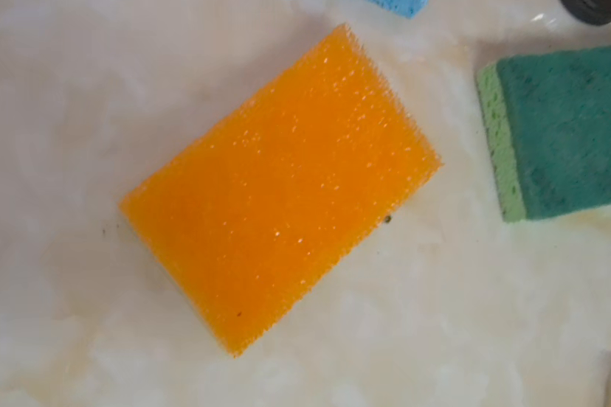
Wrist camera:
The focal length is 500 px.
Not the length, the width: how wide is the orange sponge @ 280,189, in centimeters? 6.7
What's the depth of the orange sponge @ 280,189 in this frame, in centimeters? 19.0
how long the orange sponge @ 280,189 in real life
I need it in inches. 4.5
